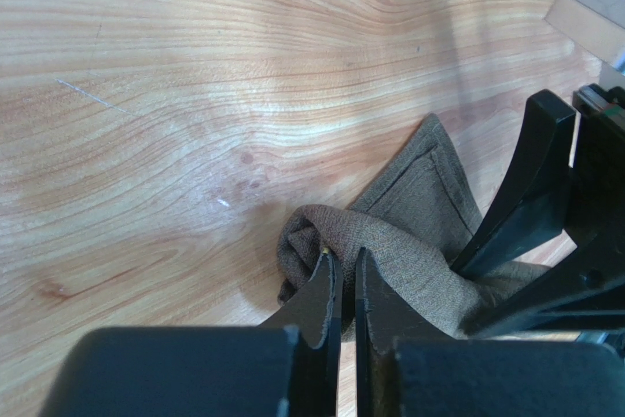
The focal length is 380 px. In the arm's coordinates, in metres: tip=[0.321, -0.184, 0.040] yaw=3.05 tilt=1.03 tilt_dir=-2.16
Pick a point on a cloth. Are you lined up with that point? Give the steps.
Cloth: pixel (412, 219)
Going straight down, the gripper lands at: (306, 251)
Offset right in the picture: about 0.068 m
Offset up in the picture: about 0.013 m
Picture right, in the arm's axes = (cos(yaw), sin(yaw)) = (cos(3.05), sin(3.05)) = (-0.996, 0.091)
Picture up, in the arm's axes = (-sin(yaw), cos(yaw)) = (-0.091, -0.996)
Move = offset right * picture right + offset up * picture up = 0.068 * (-0.996, 0.091) + 0.013 * (-0.091, -0.996) = (-0.069, -0.007) m
Goal = tip + move = (0.321, -0.184) + (-0.069, -0.007) = (0.252, -0.191) m
Distance to move = sqrt((-0.069)^2 + (-0.007)^2) = 0.069 m
Lined up (within 0.02 m)? 0.069 >= 0.02, so no
